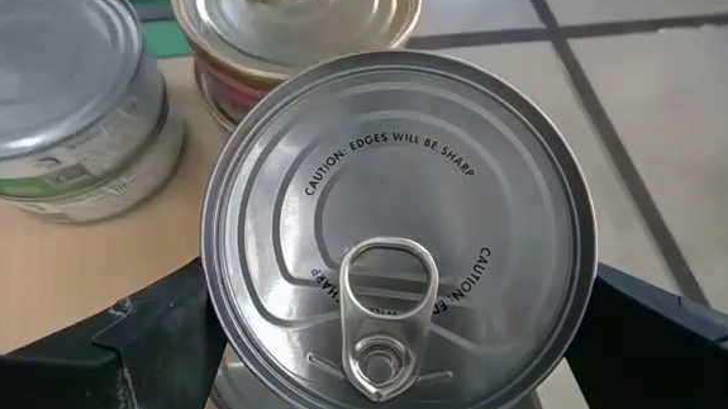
> whats the distance to the tin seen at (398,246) from the gripper fingers
1.8 cm
